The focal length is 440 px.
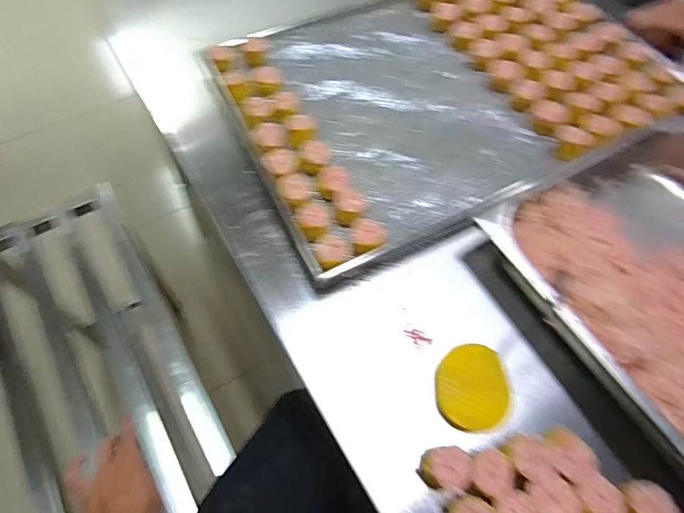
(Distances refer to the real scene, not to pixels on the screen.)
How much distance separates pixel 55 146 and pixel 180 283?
0.990 metres

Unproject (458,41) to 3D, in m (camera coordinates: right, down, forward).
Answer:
(0.184, -0.345, 0.701)

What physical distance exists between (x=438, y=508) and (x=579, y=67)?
630mm

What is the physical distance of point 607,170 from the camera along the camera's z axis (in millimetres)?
593

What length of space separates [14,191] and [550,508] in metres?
2.170

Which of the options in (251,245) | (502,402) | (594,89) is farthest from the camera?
(594,89)

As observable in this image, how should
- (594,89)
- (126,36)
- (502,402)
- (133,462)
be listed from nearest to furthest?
(502,402)
(133,462)
(594,89)
(126,36)

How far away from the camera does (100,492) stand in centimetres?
55.9

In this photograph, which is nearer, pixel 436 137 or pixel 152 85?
pixel 436 137

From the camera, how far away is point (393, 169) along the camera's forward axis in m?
0.586

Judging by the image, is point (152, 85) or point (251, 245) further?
point (152, 85)

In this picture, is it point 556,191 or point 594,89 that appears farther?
point 594,89

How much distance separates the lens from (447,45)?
2.308 ft

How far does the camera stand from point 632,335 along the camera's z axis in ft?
1.531

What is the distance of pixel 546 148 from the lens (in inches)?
24.08

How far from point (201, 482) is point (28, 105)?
78.06 inches

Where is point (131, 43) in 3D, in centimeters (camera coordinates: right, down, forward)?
(-104.7, -106.3, 204.0)

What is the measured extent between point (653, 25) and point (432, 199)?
50.4 cm

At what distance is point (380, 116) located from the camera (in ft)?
2.070

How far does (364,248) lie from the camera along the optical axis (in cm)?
50.7

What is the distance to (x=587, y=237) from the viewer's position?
52.0 cm

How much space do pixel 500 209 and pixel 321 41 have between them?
398 millimetres

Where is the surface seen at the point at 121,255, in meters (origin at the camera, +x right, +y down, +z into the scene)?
(-0.393, -0.005, 0.759)
